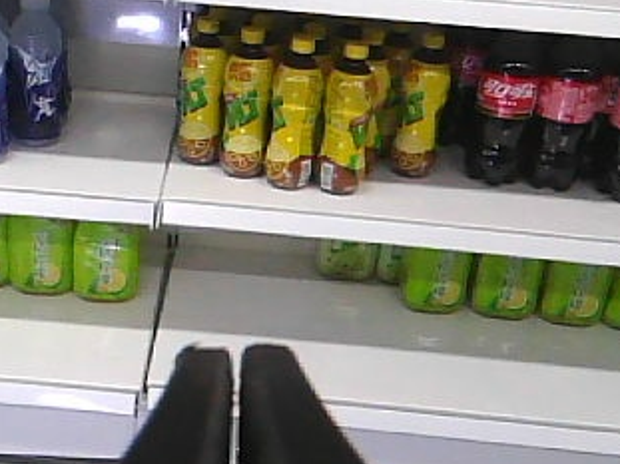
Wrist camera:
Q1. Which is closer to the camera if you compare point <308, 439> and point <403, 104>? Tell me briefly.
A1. Point <308, 439>, I think.

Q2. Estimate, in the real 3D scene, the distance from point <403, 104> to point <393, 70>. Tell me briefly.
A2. Close to 0.05 metres.

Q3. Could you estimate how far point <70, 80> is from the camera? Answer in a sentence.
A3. The depth is 1.47 metres.

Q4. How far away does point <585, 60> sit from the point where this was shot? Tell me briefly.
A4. Somewhere near 1.26 metres.

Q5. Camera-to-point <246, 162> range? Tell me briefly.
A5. Around 1.26 metres.

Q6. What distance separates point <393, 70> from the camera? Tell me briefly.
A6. Approximately 1.26 metres.

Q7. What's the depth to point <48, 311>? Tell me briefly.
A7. About 1.38 metres.

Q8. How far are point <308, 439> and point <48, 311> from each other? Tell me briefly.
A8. 1.34 metres or so.

